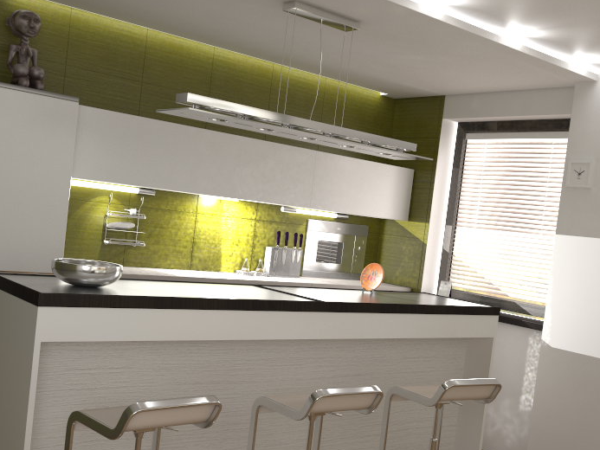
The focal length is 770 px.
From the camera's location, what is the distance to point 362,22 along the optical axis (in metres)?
4.30

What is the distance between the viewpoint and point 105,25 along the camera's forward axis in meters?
5.02

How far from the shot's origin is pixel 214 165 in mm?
5203

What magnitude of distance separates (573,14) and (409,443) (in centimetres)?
267

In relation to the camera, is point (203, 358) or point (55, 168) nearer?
point (203, 358)

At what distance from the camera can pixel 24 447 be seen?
3.04 meters

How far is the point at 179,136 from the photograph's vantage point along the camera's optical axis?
503cm

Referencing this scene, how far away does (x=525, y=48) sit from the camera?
4.54m

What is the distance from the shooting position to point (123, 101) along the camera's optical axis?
513 cm

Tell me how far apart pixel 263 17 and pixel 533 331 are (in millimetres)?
2830

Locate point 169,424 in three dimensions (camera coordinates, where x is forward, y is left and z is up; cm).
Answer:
(278, 48, -73)

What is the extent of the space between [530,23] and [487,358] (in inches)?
80.9

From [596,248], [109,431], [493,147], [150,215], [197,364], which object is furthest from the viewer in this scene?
[493,147]

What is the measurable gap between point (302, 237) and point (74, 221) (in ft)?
5.78

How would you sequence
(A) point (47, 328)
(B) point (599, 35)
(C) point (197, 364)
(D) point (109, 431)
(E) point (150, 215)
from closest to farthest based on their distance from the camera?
(D) point (109, 431)
(A) point (47, 328)
(C) point (197, 364)
(B) point (599, 35)
(E) point (150, 215)

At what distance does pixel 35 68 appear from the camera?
4499mm

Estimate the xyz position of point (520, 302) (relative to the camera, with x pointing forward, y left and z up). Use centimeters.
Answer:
(566, -164, -58)

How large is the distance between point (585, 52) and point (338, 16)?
1604mm

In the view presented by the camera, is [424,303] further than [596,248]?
No

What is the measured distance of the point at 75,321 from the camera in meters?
3.13

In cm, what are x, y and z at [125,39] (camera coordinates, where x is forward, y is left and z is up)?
(511, 114, 121)

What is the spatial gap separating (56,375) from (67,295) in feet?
1.43

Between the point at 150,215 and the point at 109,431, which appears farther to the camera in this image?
the point at 150,215
